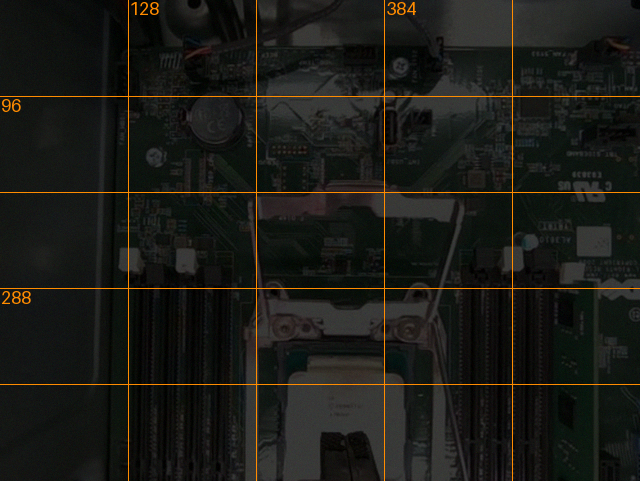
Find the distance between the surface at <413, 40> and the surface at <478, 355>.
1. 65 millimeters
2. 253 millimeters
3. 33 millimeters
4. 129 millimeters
4
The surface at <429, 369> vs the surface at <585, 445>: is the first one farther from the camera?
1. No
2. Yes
2
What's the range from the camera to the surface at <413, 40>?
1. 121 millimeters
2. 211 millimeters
2
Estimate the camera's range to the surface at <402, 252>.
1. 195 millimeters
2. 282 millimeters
1
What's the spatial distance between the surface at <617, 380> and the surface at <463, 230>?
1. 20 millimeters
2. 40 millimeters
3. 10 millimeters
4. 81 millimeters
4
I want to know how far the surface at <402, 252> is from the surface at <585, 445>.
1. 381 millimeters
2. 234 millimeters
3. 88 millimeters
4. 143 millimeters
3
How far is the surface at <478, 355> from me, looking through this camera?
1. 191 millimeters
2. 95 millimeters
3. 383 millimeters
1
